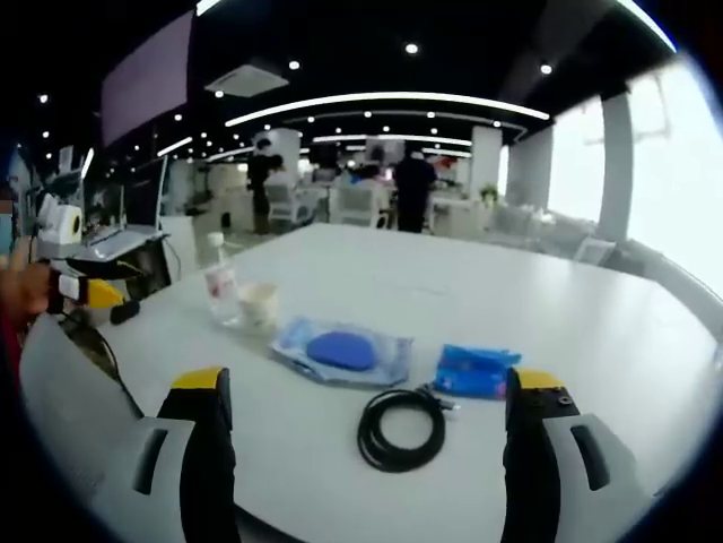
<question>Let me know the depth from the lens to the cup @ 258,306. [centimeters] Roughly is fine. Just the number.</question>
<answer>36</answer>
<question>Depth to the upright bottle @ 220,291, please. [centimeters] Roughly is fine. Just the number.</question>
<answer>38</answer>
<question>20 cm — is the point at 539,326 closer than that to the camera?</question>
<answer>No</answer>
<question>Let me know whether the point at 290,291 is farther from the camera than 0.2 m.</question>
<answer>Yes</answer>
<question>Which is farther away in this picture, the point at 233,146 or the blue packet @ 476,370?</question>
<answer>point at 233,146</answer>
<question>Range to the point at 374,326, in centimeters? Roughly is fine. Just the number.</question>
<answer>44</answer>
